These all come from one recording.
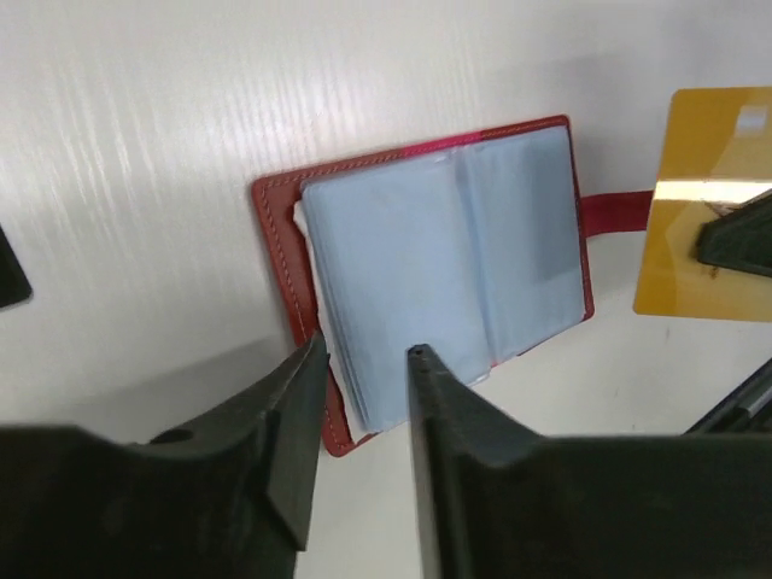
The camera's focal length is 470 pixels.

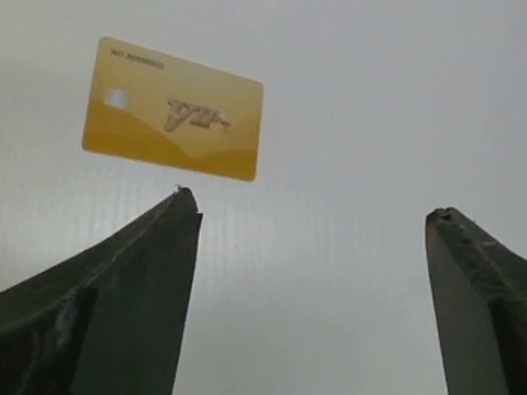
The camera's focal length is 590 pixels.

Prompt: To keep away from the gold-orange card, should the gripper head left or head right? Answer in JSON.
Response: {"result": "right"}

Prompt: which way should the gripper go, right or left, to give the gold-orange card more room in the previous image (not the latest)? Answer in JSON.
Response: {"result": "left"}

